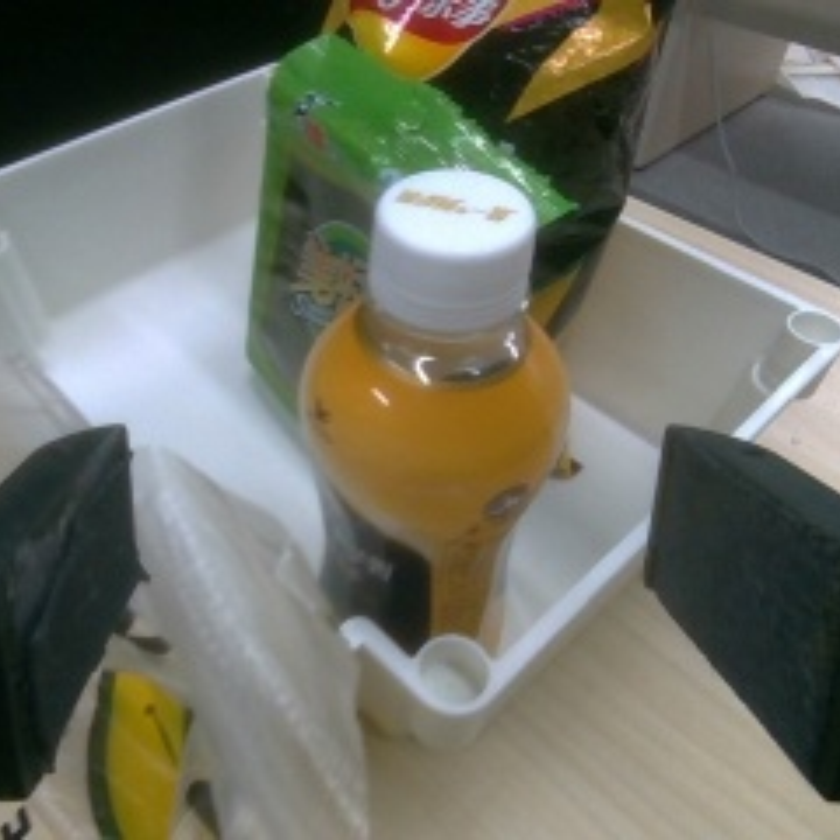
Q: Depth check: is the white cap at pixel (453, 218) closer to or farther from the camera than the white tray at pixel (103, 232) is? Answer closer or farther.
A: closer
Q: if the fingers only open to 0.04 m, is the white cap at pixel (453, 218) too wide for them? Write 1 for yes and 0 for no.
A: 0
Q: in the frame, does the bottle sit left or right of the white tray at pixel (103, 232)?
A: right
